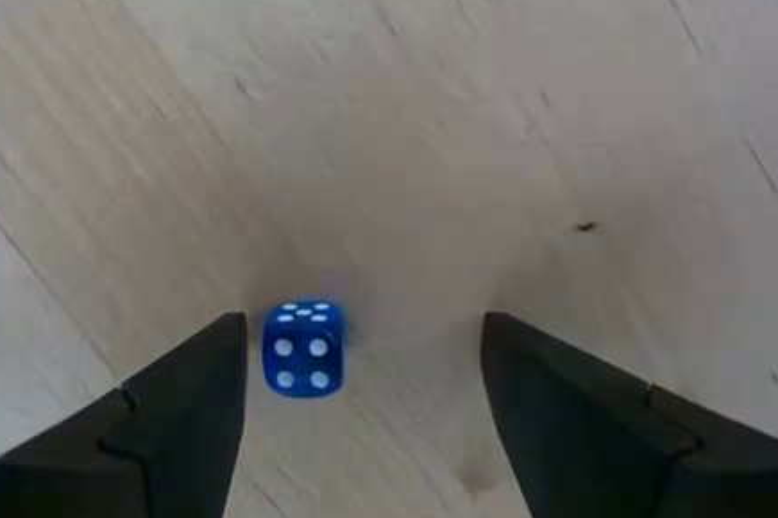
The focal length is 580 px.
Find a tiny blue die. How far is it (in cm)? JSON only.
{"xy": [306, 350], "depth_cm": 10.0}
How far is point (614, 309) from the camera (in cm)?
10.5
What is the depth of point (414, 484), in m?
0.116
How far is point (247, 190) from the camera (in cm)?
10.6
